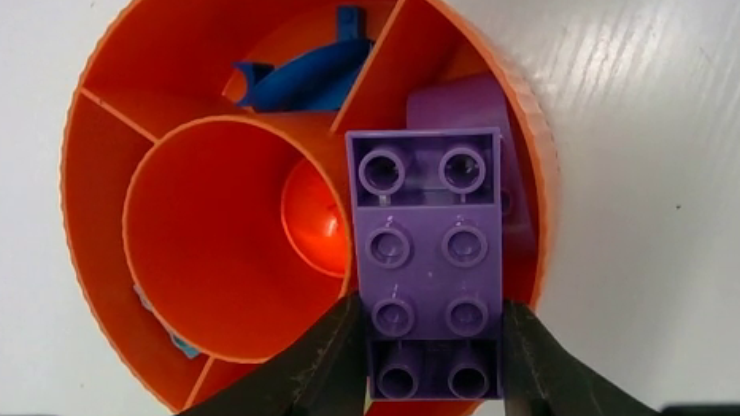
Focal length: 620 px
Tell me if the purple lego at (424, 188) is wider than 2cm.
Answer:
yes
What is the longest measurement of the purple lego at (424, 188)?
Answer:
roughly 6.0cm
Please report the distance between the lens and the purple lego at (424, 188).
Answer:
roughly 13.2cm
